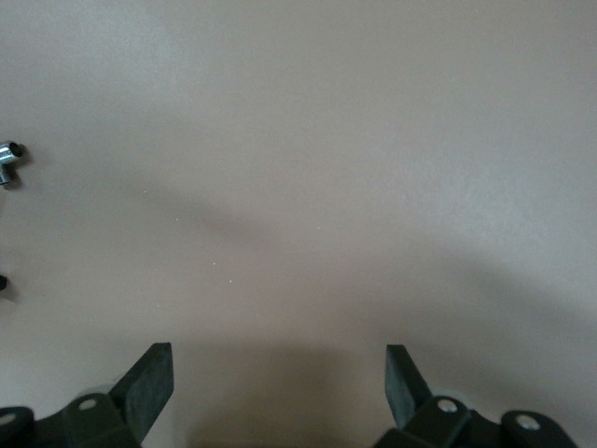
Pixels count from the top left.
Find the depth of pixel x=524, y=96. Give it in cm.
35 cm
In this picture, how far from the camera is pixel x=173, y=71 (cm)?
35 cm
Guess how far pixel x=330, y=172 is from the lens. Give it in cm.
36 cm
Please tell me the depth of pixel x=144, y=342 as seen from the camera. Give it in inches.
16 in
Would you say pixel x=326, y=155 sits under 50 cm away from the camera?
Yes
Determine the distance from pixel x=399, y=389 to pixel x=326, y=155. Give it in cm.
27 cm
